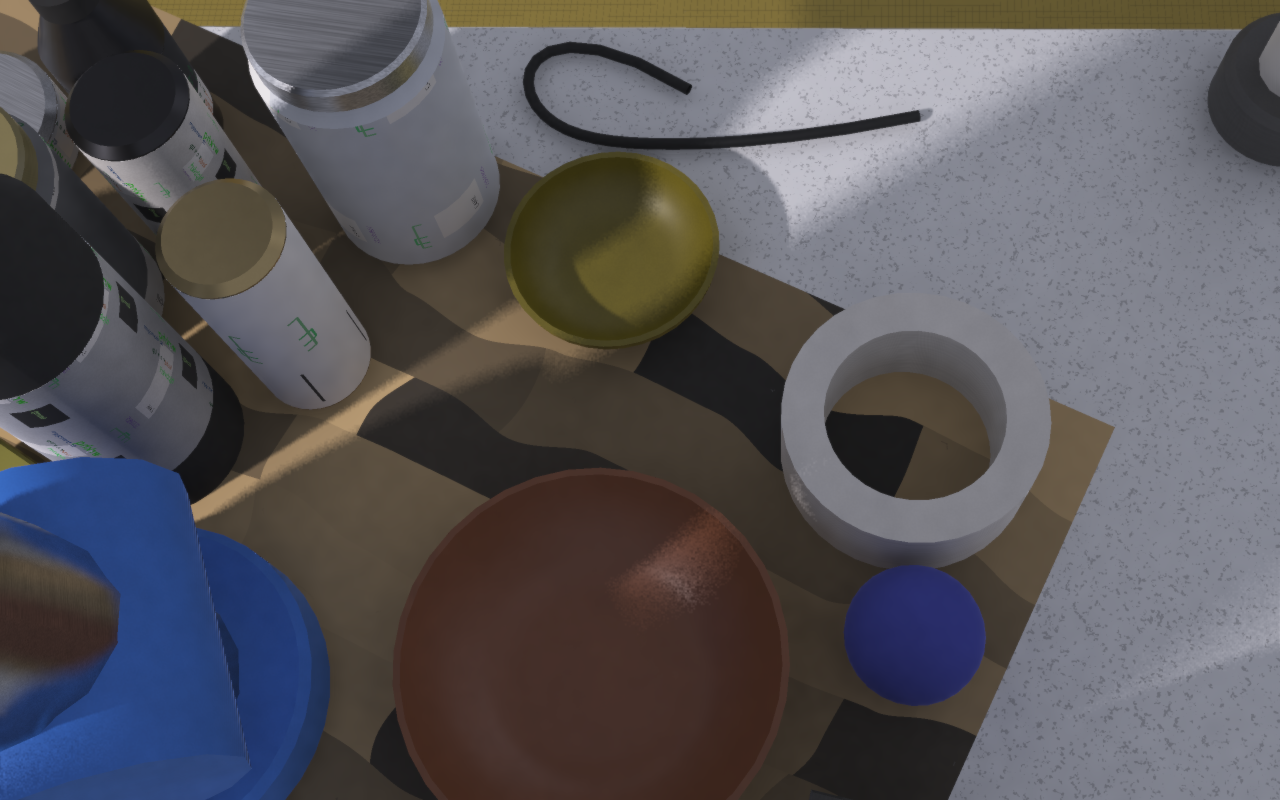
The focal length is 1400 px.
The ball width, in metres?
0.056 m
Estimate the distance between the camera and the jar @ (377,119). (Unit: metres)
0.566 m
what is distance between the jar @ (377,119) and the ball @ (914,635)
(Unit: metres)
0.297 m
